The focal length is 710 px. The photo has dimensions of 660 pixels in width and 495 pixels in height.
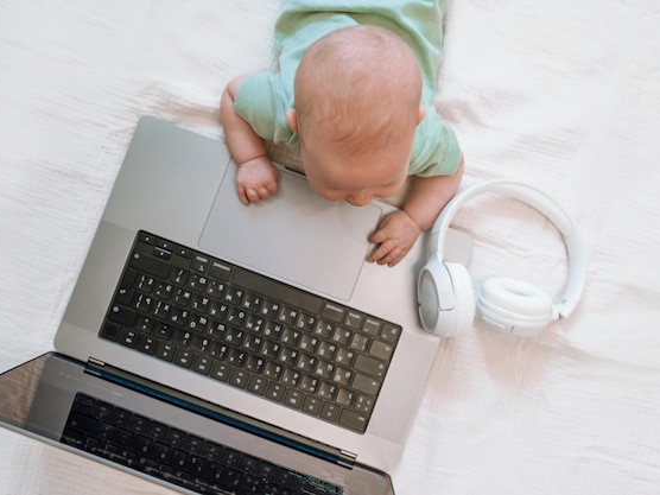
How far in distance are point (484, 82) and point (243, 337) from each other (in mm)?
419

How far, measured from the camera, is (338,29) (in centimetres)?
75

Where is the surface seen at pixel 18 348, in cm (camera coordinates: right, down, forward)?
(-36, 12, 82)

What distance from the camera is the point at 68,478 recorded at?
0.80 metres

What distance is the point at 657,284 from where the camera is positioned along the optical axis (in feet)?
2.79

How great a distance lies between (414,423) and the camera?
0.83 meters

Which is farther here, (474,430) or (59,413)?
(474,430)

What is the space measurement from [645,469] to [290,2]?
695mm

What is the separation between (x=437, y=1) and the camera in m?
0.83

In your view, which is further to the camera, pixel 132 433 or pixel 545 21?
pixel 545 21

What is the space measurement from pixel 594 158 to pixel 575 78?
0.10 m

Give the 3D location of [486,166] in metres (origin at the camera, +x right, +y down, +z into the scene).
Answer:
(0.19, -0.10, 0.85)

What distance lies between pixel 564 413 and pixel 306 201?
40 centimetres

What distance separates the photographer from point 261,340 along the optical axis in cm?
77

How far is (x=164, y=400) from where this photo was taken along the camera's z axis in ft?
2.45

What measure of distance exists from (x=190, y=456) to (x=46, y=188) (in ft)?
1.22

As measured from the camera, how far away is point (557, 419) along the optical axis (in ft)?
2.76

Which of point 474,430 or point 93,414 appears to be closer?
point 93,414

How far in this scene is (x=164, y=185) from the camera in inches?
31.0

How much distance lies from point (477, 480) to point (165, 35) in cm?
64

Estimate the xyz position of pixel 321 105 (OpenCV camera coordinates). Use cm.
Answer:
(-1, -13, 64)
